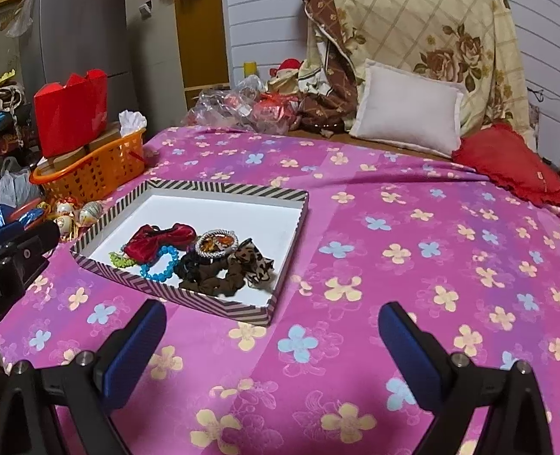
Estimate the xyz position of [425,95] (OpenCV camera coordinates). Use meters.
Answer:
(0.541, -0.483, 0.766)

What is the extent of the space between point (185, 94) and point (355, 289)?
1.51 metres

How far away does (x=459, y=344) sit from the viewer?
211mm

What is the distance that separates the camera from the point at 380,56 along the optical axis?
2.735 feet

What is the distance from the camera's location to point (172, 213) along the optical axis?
434mm

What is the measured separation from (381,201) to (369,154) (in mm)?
212

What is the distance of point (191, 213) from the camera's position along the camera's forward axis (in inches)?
16.97

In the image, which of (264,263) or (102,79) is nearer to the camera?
(264,263)

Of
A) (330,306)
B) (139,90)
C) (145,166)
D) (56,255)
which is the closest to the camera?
(330,306)

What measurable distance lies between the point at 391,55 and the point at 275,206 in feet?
2.87

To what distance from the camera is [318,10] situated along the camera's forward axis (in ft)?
2.33

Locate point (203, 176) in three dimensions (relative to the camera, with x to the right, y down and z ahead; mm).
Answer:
(-173, -115, 566)

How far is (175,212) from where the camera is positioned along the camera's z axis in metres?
0.43

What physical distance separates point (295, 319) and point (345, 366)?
0.07m

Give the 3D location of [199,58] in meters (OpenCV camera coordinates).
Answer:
(-0.433, -0.933, 1.178)

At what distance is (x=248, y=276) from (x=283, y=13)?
3.978 feet

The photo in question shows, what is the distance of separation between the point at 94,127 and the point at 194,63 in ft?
3.29

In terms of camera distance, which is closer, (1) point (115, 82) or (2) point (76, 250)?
(2) point (76, 250)

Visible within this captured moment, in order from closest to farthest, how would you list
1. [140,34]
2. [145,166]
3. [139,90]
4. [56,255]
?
[56,255]
[145,166]
[140,34]
[139,90]

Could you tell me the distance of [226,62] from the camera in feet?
3.76

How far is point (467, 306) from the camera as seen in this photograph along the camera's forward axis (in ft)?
0.81

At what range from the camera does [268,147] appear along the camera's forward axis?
701 millimetres

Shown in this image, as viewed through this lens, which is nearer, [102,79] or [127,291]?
[127,291]
